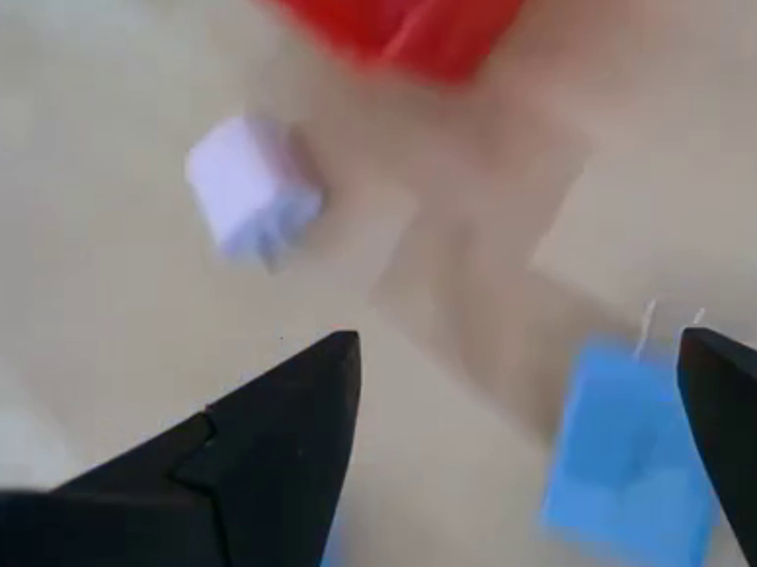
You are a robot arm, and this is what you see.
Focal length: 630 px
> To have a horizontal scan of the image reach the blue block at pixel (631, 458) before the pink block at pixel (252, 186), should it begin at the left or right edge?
Right.
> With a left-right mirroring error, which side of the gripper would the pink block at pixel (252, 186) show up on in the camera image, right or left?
Right.
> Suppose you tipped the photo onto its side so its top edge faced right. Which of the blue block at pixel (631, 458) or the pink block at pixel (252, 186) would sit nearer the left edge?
The blue block.
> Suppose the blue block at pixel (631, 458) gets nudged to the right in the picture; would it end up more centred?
No.
